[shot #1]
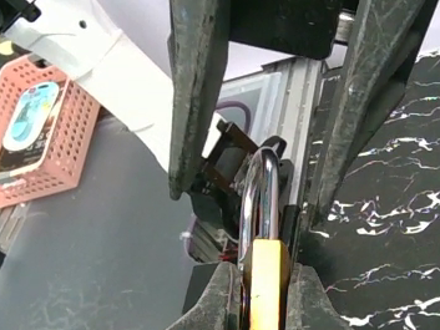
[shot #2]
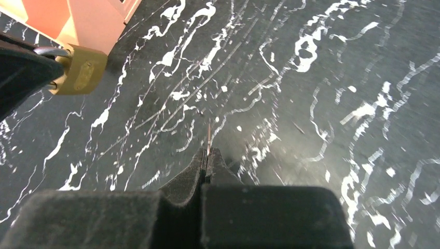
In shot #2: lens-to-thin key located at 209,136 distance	0.25 metres.
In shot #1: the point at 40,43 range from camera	0.48 metres.
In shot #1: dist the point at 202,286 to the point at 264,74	0.37 metres.
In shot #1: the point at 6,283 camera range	0.84 metres.
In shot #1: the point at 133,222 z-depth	0.78 metres.
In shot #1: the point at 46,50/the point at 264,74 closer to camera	The point at 46,50.
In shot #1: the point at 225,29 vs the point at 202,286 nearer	The point at 225,29.
